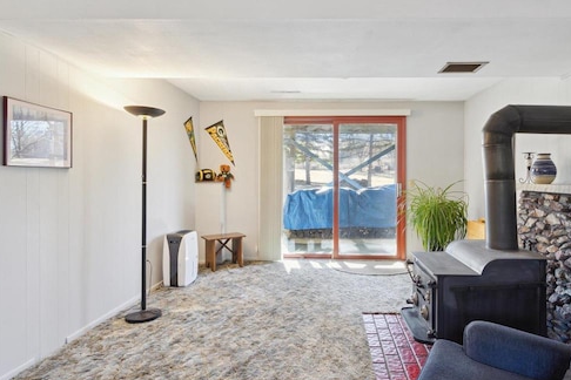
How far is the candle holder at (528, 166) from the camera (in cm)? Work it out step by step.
Edge pixels: (529, 151), (524, 183)
Physical size ≈ 29.0 cm
Apparent size = sqrt((529 - 524)^2 + (183 - 151)^2) = 32 px
Focal length ≈ 370 px
Distance = focal length * physical size / apparent size = 370 * 29.0 / 32 = 335.3 cm
